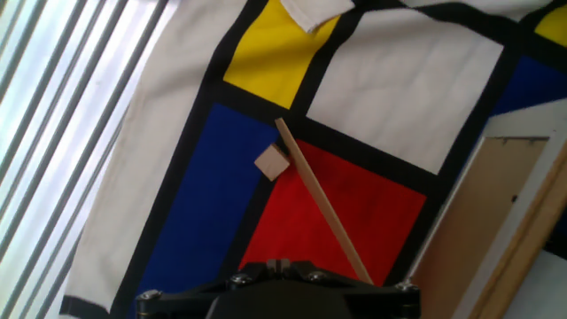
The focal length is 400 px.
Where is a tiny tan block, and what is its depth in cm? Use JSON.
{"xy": [272, 162], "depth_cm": 43.8}
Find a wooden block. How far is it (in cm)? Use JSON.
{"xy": [304, 168], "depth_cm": 41.3}
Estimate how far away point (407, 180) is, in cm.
46.3
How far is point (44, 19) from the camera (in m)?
0.451
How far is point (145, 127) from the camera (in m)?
0.463
